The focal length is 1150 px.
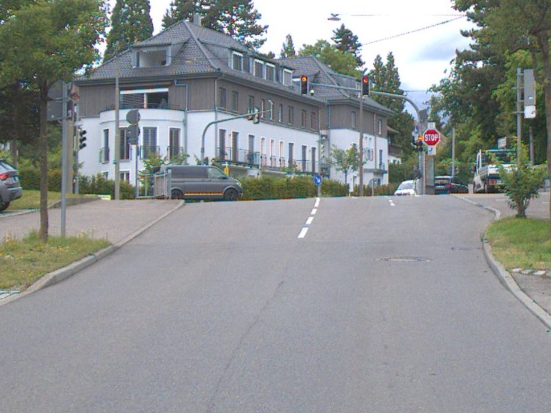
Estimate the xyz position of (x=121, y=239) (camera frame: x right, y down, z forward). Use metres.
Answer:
(-3.04, 0.61, 23.36)

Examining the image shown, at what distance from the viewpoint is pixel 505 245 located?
18.3 meters

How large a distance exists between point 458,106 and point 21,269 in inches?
2278

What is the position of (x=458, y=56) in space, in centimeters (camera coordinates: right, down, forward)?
(1112, -867, 6932)

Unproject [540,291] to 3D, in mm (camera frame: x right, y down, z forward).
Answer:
(3025, 927, 13019)

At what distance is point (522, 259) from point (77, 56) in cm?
724

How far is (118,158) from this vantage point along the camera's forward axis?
72.1 meters

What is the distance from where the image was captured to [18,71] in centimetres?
1750

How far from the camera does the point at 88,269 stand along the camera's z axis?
17064 millimetres

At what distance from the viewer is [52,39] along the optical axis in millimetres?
17631

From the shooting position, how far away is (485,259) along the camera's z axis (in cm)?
1709

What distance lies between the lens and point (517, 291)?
1312cm

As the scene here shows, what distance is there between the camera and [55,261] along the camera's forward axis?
669 inches

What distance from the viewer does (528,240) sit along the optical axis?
18151mm
